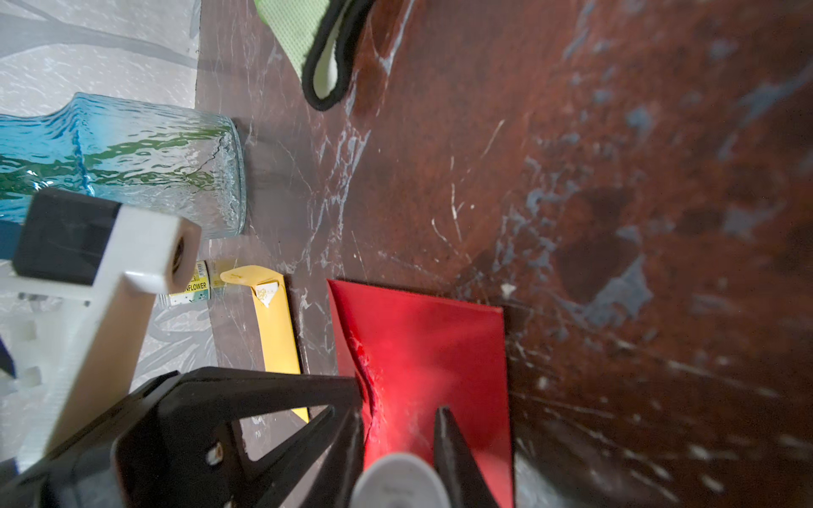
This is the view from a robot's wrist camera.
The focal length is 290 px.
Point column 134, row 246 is 0.083 m above the tabletop.
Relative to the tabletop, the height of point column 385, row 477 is 0.043 m.
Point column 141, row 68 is 0.062 m above the tabletop.
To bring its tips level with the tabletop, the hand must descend 0.022 m.
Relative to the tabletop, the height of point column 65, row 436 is 0.108 m.
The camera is 0.077 m above the tabletop.
